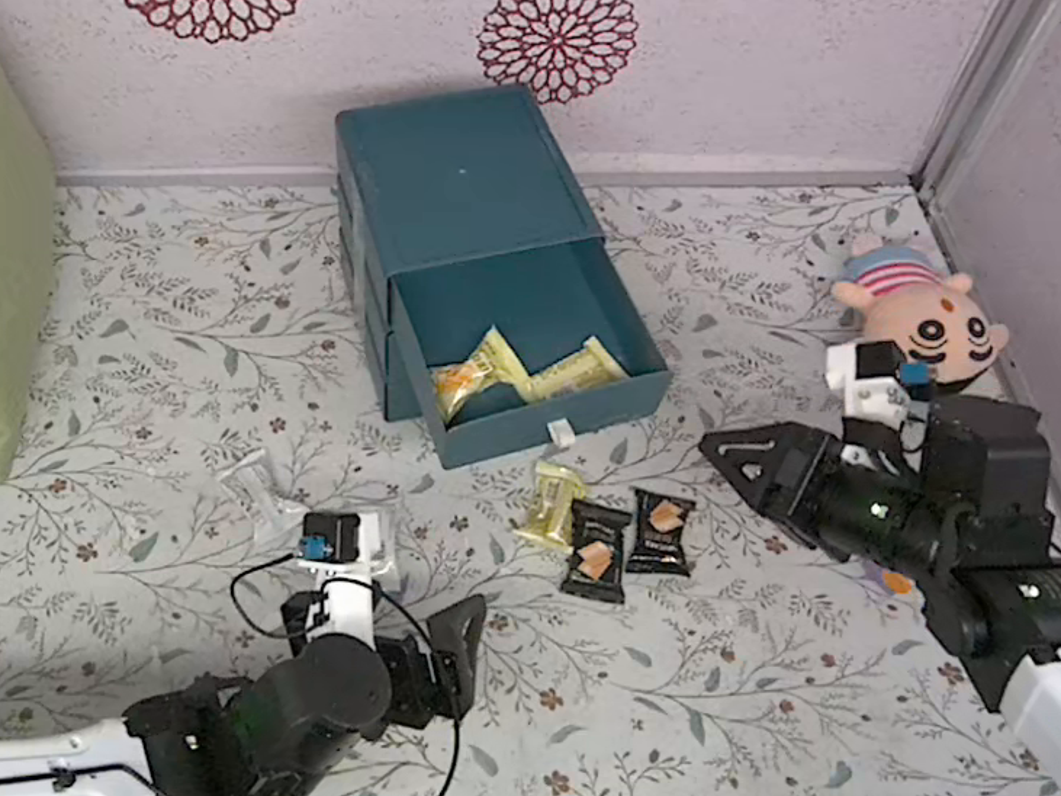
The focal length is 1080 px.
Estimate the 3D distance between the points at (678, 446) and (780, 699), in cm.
24.1
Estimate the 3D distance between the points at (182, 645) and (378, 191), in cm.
41.5
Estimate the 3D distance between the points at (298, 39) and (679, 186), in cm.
46.5
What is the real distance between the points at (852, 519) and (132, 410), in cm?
64.8
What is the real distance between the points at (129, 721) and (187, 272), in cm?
62.6
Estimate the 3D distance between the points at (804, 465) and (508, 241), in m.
0.300
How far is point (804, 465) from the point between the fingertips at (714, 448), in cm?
10.9
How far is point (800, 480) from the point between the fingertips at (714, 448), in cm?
11.0
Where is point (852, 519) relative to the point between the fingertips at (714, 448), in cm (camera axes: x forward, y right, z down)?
-11.5, 5.2, 2.8
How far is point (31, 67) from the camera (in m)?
1.168
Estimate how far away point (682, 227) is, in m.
1.209
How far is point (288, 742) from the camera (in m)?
0.597
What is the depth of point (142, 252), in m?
1.176
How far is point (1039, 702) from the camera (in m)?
0.539
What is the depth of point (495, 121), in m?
0.982
